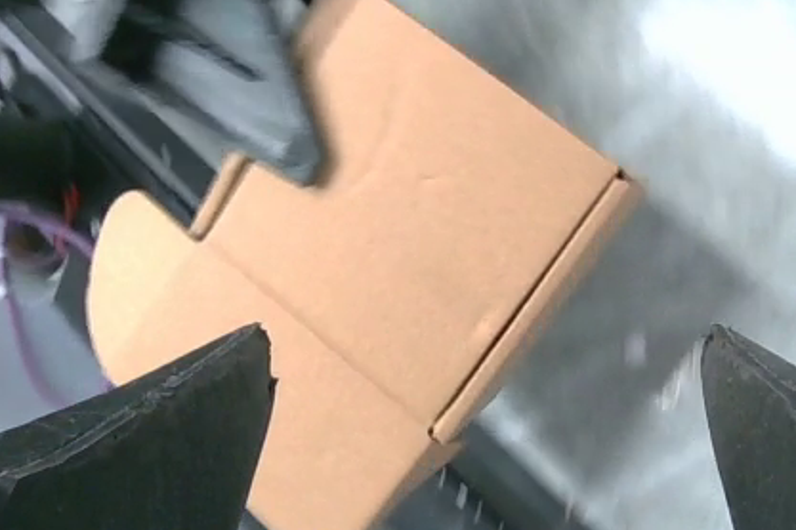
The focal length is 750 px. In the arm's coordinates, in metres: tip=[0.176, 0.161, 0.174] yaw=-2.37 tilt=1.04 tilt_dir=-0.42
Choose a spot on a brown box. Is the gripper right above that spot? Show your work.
Brown box: pixel (401, 277)
Where the gripper would land: (735, 319)
Gap right in the image ≈ -0.065 m
Gap up in the image ≈ 0.015 m
Image right, in the arm's axes = (cos(yaw), sin(yaw)) = (cos(-2.37), sin(-2.37)) = (-0.717, -0.697)
Image up, in the arm's axes = (-sin(yaw), cos(yaw)) = (0.697, -0.717)
Move = gap right × image right + gap up × image up = -0.065 × (-0.717, -0.697) + 0.015 × (0.697, -0.717) = (0.057, 0.035) m
Target = tip + move = (0.176, 0.161) + (0.057, 0.035) = (0.233, 0.196) m
Distance to move = √(0.057² + 0.035²) = 0.067 m
Lined up (within 0.02 m)? 0.067 ≥ 0.02, so no
